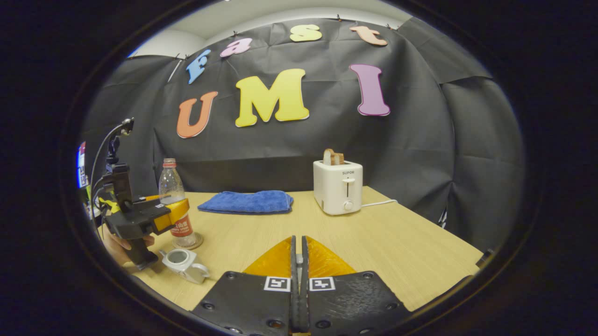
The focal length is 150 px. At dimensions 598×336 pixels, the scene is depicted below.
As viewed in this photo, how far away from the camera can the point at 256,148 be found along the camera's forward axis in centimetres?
71.1

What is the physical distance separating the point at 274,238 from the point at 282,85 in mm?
747

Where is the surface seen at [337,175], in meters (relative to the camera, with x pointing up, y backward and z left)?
(0.023, -0.426, -0.115)

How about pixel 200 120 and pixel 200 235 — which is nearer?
pixel 200 235

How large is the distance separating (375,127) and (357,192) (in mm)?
395

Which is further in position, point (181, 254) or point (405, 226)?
point (405, 226)

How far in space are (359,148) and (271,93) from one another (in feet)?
1.713

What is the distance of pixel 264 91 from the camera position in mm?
639

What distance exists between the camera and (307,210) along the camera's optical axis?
0.522 meters

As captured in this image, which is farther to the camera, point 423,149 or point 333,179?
point 423,149

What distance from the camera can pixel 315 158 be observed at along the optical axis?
684 mm

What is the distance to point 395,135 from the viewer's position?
1.921 ft

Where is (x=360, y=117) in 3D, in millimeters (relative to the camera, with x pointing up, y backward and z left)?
(329, -592, -283)

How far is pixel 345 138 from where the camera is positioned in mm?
635

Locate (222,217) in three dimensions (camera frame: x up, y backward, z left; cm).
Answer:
(-13.8, -47.9, 25.9)

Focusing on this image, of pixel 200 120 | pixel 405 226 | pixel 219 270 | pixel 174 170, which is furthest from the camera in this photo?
pixel 200 120

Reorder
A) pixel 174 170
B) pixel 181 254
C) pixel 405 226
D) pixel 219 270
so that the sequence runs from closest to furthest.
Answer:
pixel 181 254
pixel 219 270
pixel 174 170
pixel 405 226

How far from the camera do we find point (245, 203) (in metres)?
0.547

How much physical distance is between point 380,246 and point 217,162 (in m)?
0.831

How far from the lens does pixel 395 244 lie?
0.263 metres

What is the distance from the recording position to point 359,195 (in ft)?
1.458

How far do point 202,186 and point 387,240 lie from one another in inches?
38.12

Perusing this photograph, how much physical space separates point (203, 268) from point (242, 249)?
136mm
